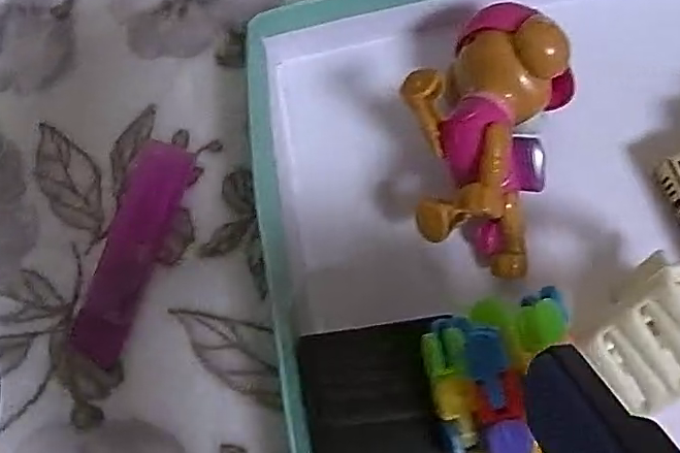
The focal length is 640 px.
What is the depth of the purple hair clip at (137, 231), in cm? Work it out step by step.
True size ≈ 8.2 cm
Edge pixels: (83, 356), (176, 144)
Apparent size = √((176 − 83)² + (356 − 144)²) = 232 px
Distance from the camera = focal length × true size / apparent size = 640 × 8.2 / 232 = 22.6 cm
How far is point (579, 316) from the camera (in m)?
0.18
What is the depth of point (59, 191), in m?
0.24
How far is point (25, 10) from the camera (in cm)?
28.0
